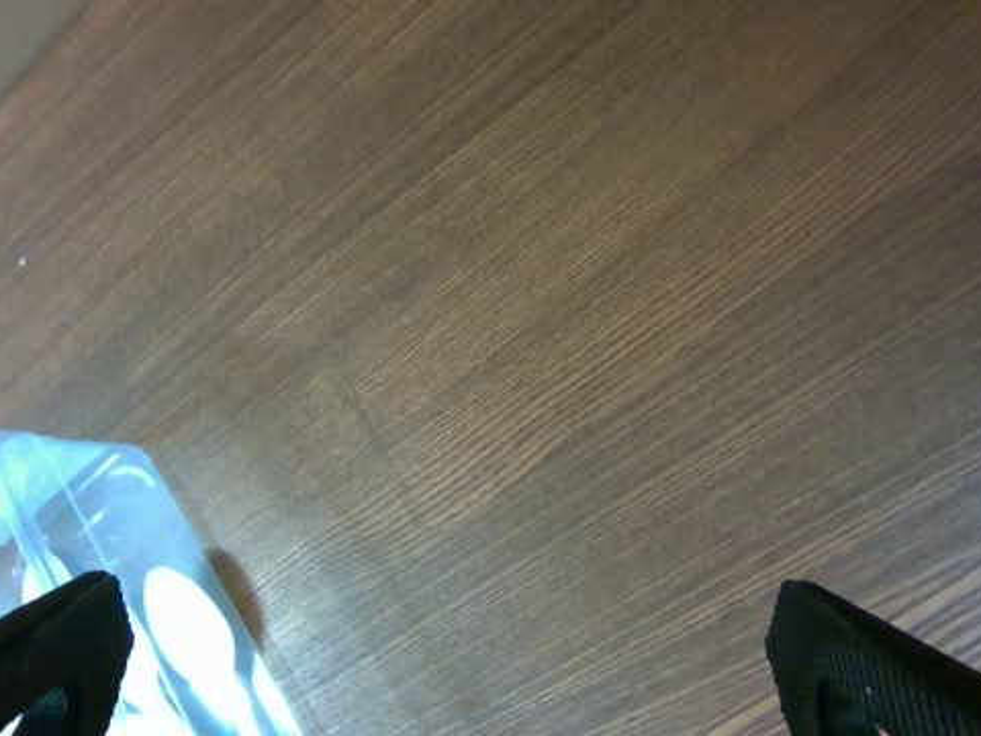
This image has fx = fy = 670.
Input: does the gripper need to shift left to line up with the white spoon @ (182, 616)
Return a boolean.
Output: true
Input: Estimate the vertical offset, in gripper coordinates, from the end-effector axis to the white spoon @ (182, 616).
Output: Move the gripper 165 mm down.
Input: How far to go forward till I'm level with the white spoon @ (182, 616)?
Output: Around 161 mm to go.
